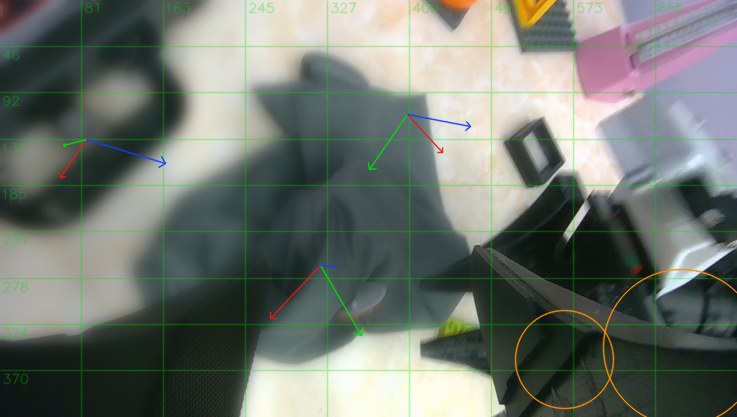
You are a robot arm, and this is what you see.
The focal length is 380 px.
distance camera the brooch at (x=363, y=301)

10.5 inches

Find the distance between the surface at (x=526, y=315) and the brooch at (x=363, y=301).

6.8 inches

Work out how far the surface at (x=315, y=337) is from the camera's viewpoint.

10.8 inches

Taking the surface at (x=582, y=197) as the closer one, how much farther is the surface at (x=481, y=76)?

10.9 inches

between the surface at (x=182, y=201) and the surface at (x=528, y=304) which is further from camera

the surface at (x=182, y=201)

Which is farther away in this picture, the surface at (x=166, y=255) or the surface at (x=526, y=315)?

the surface at (x=166, y=255)

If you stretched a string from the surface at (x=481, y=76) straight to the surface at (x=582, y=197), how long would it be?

12.7 inches

